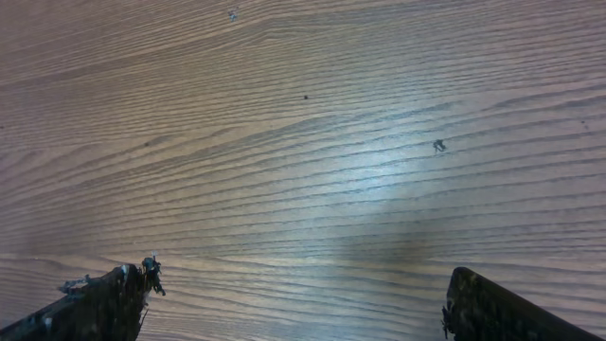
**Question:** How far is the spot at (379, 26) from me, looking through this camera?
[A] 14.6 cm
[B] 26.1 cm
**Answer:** B

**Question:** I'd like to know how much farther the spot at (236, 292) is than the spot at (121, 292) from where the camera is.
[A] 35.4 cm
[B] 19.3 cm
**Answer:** B

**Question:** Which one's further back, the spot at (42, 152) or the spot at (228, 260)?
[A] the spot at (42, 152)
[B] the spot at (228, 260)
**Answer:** A

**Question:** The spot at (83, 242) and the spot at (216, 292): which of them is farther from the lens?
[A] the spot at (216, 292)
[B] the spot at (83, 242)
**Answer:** B

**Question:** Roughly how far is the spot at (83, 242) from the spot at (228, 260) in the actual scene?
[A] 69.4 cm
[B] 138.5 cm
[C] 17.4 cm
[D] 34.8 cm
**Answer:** C

